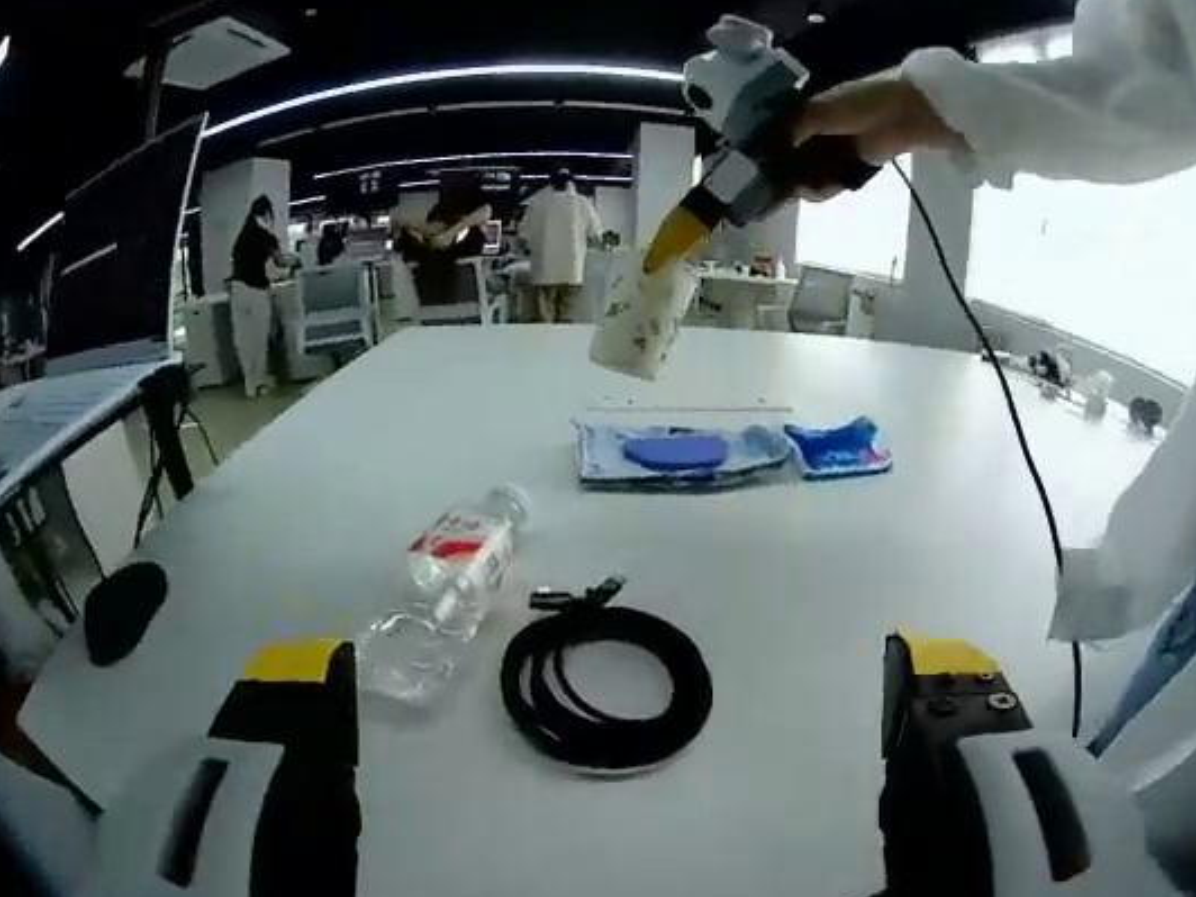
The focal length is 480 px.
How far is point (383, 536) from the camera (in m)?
0.34
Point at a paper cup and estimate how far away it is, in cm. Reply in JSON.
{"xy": [646, 304], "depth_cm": 30.6}
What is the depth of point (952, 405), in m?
0.72
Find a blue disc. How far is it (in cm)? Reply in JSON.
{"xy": [686, 450], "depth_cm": 47.2}
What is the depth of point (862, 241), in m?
3.29
